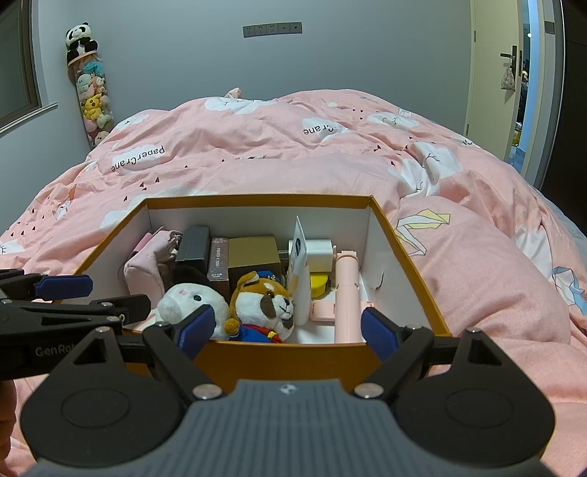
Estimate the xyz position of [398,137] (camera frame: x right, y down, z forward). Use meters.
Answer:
(0.300, -0.300, 0.665)

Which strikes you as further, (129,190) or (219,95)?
(219,95)

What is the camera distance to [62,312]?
0.103 m

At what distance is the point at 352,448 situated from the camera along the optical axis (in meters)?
0.037

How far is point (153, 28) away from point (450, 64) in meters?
2.436

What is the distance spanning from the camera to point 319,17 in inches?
59.16

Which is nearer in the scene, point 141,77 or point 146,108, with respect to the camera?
point 141,77

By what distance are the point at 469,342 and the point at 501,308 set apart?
0.189 meters

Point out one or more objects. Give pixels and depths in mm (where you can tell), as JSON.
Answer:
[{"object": "yellow jar", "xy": [319, 284], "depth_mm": 345}, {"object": "orange box", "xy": [278, 358], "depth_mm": 149}, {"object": "pink pouch", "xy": [143, 271], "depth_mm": 252}, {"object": "brown dog plush", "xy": [264, 304], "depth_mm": 255}, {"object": "lotion tube", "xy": [299, 278], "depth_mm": 273}, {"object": "pink quilted bed", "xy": [256, 157]}]

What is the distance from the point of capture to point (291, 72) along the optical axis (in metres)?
1.776

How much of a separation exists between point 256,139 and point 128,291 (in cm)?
56.5

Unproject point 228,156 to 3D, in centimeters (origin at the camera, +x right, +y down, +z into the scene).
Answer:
(-15.9, -24.0, 69.1)

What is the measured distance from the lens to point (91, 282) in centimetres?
18.7

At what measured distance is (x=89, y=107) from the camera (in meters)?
1.590

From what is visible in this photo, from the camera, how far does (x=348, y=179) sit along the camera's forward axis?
42.1 centimetres

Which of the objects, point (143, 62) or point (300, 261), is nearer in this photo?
point (300, 261)

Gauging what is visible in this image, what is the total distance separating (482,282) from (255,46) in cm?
212.8

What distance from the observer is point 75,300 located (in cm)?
19.3
